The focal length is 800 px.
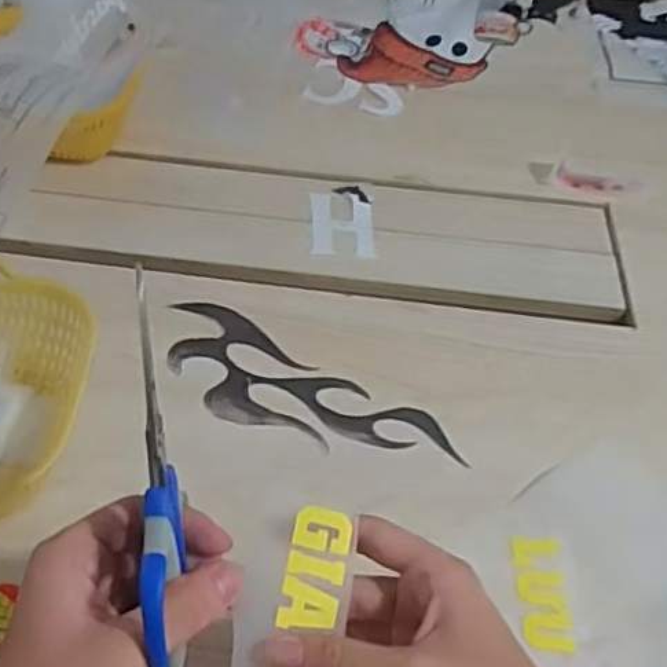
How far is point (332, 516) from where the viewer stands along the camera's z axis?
39.5 centimetres

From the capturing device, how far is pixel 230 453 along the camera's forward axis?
1.727 ft

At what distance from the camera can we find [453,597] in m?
0.368

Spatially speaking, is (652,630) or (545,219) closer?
(652,630)

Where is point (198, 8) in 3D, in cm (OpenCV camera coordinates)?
(-15.8, -37.8, 93.4)

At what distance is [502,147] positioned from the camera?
31.03 inches

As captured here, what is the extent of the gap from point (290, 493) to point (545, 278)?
304 mm

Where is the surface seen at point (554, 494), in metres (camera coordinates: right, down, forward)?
(0.144, 0.106, 0.539)

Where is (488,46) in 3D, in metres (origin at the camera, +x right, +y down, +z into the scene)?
(0.173, -0.324, 0.934)

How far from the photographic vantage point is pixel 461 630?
1.179 feet

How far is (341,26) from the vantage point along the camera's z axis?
0.934 m

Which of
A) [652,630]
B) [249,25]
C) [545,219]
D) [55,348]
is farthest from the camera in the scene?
[249,25]

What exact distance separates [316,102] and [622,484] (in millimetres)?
487

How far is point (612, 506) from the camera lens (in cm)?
53.3

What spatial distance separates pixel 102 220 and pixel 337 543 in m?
0.382

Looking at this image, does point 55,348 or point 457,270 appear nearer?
point 55,348

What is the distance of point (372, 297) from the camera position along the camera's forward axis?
649 mm

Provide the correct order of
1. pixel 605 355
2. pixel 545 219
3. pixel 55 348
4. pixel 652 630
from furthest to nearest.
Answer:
pixel 545 219, pixel 605 355, pixel 55 348, pixel 652 630

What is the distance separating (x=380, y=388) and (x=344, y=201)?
21.2 centimetres

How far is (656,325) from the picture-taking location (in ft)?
2.143

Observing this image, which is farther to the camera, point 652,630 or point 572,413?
point 572,413

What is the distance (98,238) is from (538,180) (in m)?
0.403

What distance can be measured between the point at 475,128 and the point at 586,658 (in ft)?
1.683
